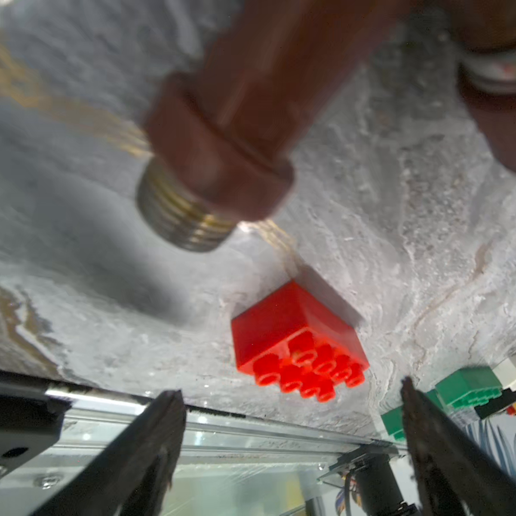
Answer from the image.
The in-plane displacement between the gripper axis and the red lego brick @ (x=298, y=346) amounts to 0.2 cm right and 0.9 cm up.
The lateral move that lines the hand up with the green brick @ (x=470, y=385) is 16.5 cm right.
The fingertips would come level with the red lego brick @ (x=298, y=346) after a forward move of 1.6 cm.
